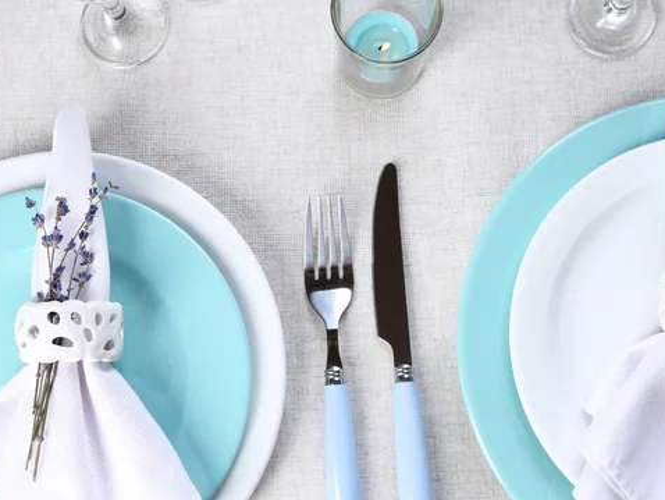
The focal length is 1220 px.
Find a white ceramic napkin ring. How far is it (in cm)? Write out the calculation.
Position in the image: (68, 332)
Endpoints: (14, 333), (123, 330)
Apparent size = √((123 - 14)² + (333 - 330)²) = 109 px
True size ≈ 5.6 cm
Depth = focal length × true size / apparent size = 1220 × 5.6 / 109 = 62.7 cm
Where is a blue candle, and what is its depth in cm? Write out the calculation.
Position in the image: (381, 41)
Endpoints: (361, 53), (408, 21)
Apparent size = √((408 - 361)² + (53 - 21)²) = 57 px
True size ≈ 3.4 cm
Depth = focal length × true size / apparent size = 1220 × 3.4 / 57 = 72.8 cm
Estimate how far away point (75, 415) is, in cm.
63.1
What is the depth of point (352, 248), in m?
0.72
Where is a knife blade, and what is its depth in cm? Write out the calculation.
Position in the image: (390, 270)
Endpoints: (386, 166), (397, 366)
Apparent size = √((397 - 386)² + (366 - 166)²) = 200 px
True size ≈ 11.7 cm
Depth = focal length × true size / apparent size = 1220 × 11.7 / 200 = 71.4 cm
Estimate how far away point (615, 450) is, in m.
0.64
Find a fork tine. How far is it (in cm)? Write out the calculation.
Position in the image: (320, 238)
Endpoints: (319, 276), (320, 198)
Apparent size = √((320 - 319)² + (276 - 198)²) = 78 px
True size ≈ 4.6 cm
Depth = focal length × true size / apparent size = 1220 × 4.6 / 78 = 71.9 cm
